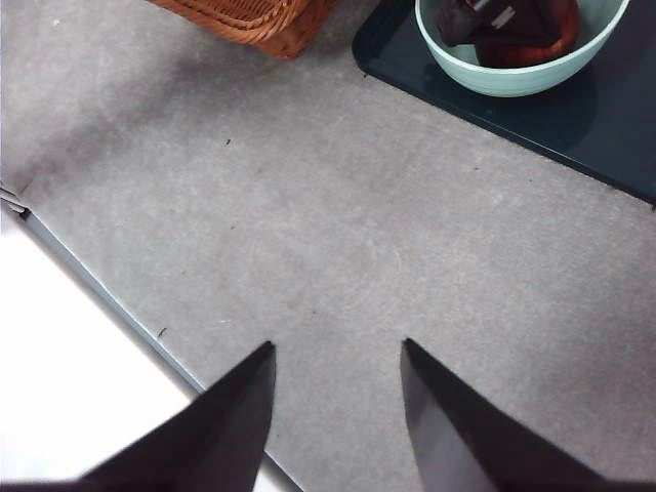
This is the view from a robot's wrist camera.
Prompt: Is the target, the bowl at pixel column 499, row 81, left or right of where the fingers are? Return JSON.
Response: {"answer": "right"}

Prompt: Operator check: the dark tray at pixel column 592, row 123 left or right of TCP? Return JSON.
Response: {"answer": "right"}

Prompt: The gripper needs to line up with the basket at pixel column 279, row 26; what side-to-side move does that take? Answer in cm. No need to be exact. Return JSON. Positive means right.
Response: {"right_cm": -4}

